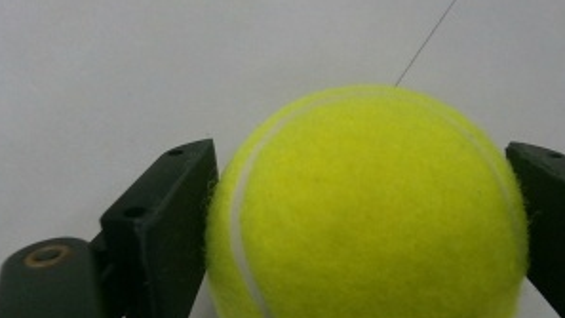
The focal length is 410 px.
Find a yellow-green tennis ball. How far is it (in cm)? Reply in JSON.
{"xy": [368, 225], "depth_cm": 7.7}
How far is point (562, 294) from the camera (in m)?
0.087
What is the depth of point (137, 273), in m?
0.074
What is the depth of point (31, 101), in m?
0.120
